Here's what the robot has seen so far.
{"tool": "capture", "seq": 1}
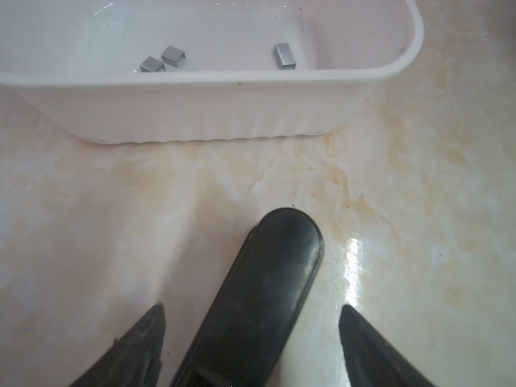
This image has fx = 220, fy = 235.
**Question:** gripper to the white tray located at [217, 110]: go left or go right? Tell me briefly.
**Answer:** Looks like left.

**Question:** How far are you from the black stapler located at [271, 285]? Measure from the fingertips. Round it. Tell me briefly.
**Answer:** About 0.02 m.

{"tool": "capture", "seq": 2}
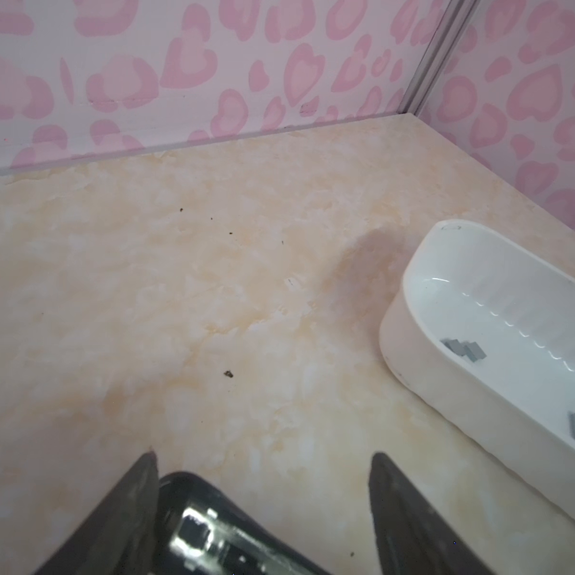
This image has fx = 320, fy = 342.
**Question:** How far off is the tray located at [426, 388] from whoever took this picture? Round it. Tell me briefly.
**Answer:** About 0.24 m from the camera.

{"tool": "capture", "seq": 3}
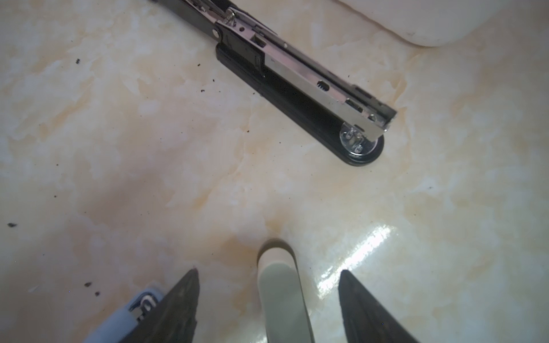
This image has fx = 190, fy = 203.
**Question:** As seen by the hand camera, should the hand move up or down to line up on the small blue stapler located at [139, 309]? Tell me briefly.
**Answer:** Move the hand down.

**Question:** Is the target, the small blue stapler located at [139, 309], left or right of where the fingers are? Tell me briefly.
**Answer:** Left, that's it.

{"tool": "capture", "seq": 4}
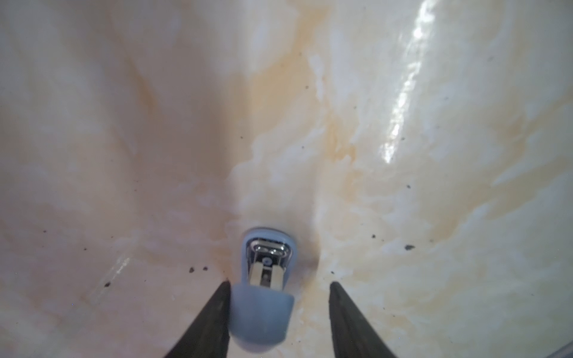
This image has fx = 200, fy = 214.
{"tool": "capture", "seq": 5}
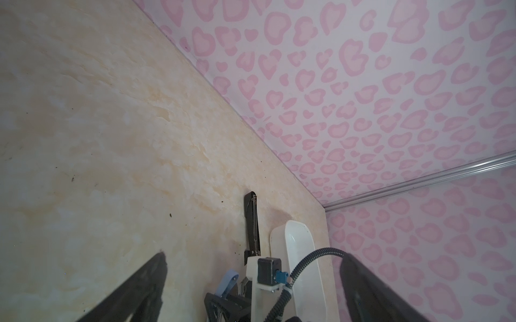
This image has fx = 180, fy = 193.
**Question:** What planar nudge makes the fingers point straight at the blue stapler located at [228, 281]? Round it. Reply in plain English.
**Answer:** 0.04 m to the left and 0.24 m down in the gripper frame.

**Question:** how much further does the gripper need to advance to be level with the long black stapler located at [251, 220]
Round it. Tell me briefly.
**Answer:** 0.29 m.

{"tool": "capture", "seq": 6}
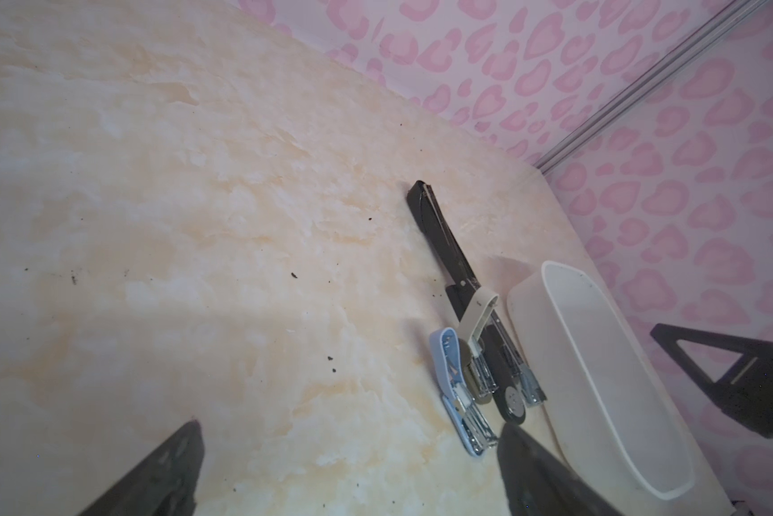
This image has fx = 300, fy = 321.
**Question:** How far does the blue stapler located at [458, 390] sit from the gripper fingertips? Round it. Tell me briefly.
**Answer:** 0.22 m away.

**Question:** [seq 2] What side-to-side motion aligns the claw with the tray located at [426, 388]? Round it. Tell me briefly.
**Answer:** It comes to 0.12 m to the right.

